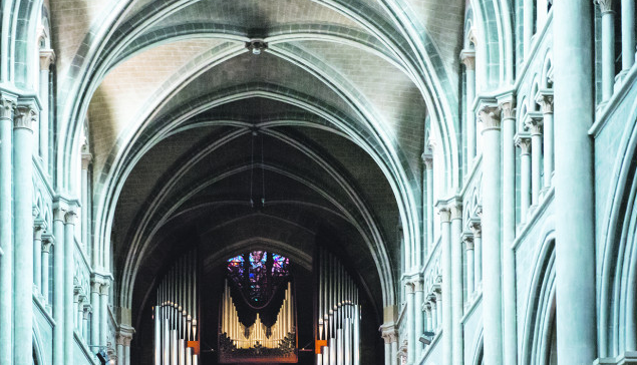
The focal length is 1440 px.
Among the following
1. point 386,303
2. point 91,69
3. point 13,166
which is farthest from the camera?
point 386,303

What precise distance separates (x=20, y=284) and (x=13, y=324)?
32.4 inches

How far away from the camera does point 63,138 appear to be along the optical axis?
97.8 feet

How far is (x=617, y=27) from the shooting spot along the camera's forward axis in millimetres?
19085

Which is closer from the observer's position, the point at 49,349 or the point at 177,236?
the point at 49,349

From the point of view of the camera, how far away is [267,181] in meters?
44.1

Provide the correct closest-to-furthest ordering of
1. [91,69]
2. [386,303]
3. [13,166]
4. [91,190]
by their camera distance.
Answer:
[13,166]
[91,69]
[91,190]
[386,303]

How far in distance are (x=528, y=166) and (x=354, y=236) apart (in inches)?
903

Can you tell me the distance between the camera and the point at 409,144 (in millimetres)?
35631

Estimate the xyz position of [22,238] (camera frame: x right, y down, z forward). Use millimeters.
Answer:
(-5176, 972, 25038)

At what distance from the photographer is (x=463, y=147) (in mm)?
30230

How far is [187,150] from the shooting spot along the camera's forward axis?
131 ft

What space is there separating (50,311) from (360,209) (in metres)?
14.4

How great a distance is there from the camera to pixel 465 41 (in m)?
29.0

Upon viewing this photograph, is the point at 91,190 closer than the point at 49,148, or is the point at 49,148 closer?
the point at 49,148

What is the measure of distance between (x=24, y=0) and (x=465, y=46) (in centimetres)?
903

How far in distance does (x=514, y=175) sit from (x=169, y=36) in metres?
10.9

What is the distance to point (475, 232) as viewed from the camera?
2848 cm

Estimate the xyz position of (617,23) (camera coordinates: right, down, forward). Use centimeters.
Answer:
(390, -207, 1909)

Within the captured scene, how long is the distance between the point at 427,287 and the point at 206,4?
29.2 feet

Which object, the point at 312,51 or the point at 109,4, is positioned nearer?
the point at 109,4

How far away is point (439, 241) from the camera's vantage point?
32.7 m

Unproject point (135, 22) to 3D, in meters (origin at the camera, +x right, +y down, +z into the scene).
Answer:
(-3.85, -3.38, 30.40)
